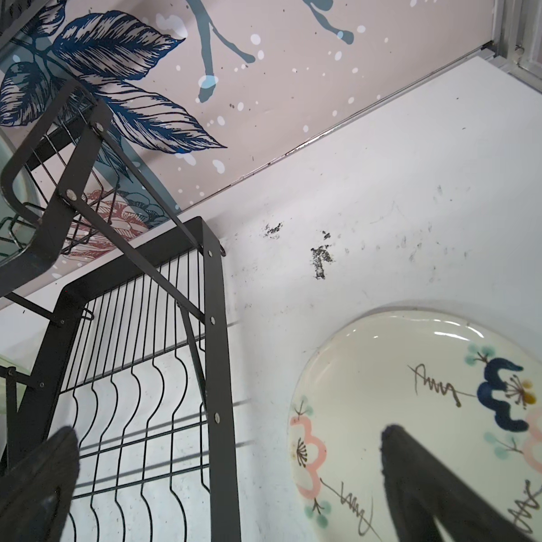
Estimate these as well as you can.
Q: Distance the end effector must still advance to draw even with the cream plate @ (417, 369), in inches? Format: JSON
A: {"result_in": 5.0}
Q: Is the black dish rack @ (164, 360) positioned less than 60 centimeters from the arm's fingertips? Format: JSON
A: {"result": true}
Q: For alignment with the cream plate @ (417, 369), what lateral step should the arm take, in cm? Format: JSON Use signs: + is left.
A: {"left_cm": -15.9}
